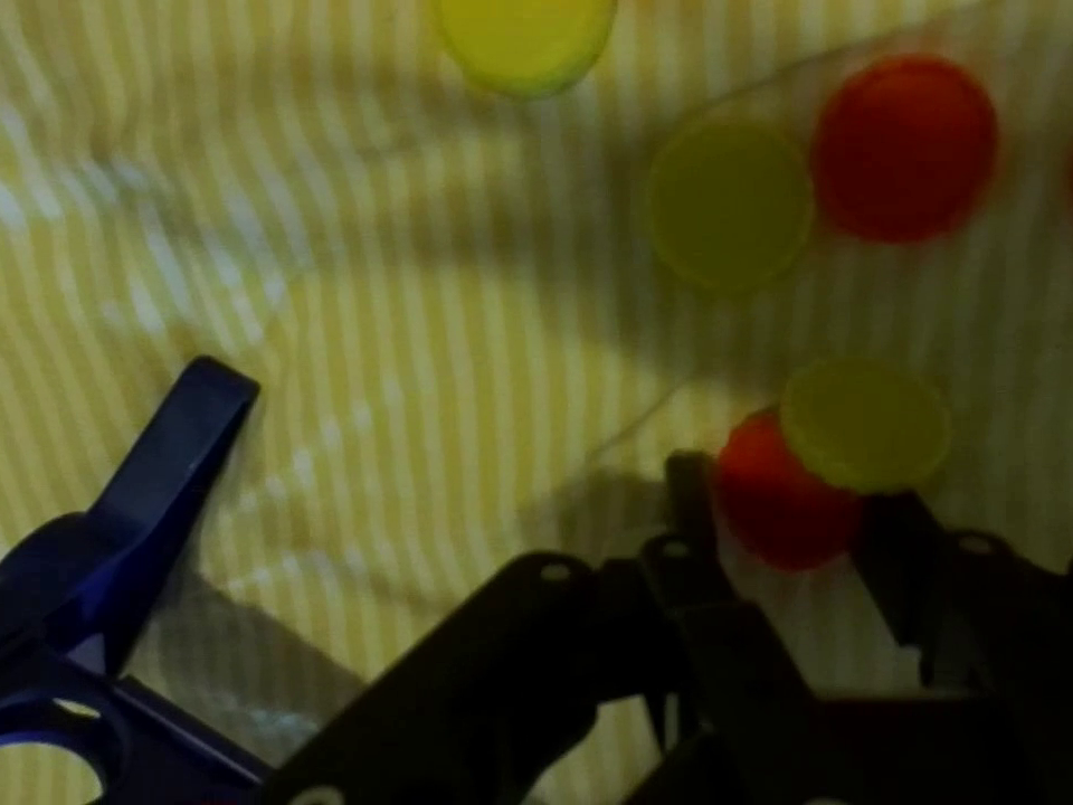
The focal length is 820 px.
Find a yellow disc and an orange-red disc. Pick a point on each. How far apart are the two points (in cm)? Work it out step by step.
Yellow disc: pixel (861, 412), depth ≈ 14.6 cm
Orange-red disc: pixel (791, 518), depth ≈ 15.4 cm
Difference in the image plane ≈ 2.3 cm
Depth difference = 15.4 - 14.6 = 0.8 cm
Distance = √(difference in the image plane² + depth difference²) = √(2.3² + 0.8²) = 2.4 cm
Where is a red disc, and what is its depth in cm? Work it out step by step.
Position in the image: (905, 138)
Edges: (904, 56), (904, 242)
Apparent span = 242 - 56 = 186 px
True span ≈ 3.2 cm
Depth = focal length × true span / apparent span = 820 × 3.2 / 186 = 14.1 cm
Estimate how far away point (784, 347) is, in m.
0.16
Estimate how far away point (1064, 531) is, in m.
0.17
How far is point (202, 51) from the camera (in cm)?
15.5
